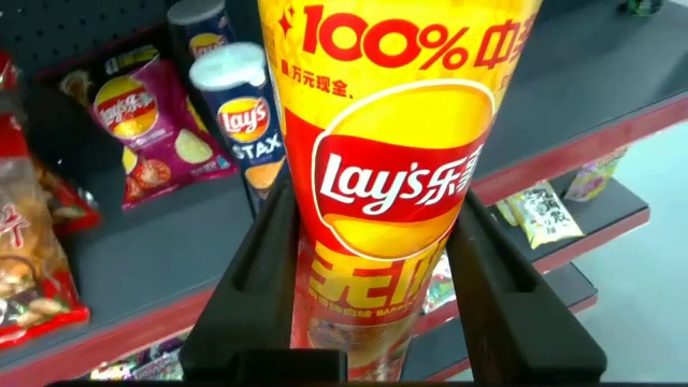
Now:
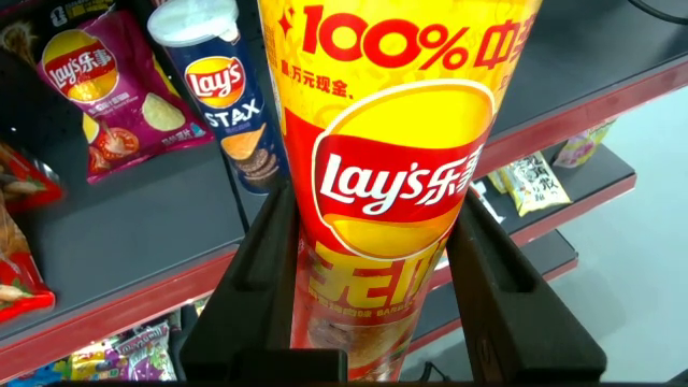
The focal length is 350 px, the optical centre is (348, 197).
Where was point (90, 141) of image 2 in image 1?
[128, 172]
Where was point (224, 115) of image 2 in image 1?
[249, 148]
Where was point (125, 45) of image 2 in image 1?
[164, 88]
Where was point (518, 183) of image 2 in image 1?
[529, 216]
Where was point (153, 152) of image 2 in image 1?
[182, 182]
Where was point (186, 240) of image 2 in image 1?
[210, 262]
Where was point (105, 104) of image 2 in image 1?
[145, 139]
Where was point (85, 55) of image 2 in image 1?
[131, 97]
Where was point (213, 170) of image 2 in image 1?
[235, 199]
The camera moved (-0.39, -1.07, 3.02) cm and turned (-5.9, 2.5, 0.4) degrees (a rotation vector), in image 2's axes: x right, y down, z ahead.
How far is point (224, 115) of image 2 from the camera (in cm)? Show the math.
In image 1: (249, 148)
Lens distortion: small
With the camera's turn undone = (249, 148) rotated by (5.9, -2.5, -0.4) degrees = (230, 110)
Shift in x = 230 − 224 = 6 px, too small to triangulate
Depth ≈ 30.9 cm
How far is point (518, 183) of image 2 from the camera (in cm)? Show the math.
In image 1: (529, 216)
Lens distortion: small
With the camera's turn undone = (529, 216) rotated by (5.9, -2.5, -0.4) degrees = (510, 179)
Shift in x = 510 − 518 = -8 px, too small to triangulate
Depth ≈ 83.3 cm
